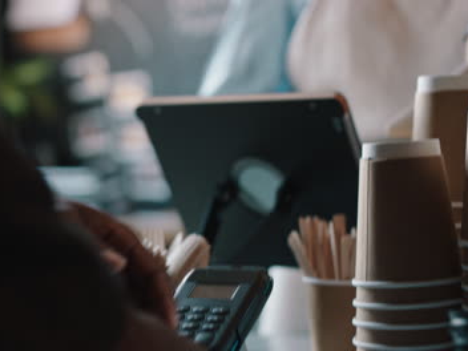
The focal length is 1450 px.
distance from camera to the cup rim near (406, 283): 3.8 feet
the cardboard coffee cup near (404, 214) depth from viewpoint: 3.8 feet
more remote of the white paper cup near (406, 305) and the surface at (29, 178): The white paper cup near (406, 305)
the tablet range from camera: 5.8 feet
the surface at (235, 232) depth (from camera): 6.0 feet
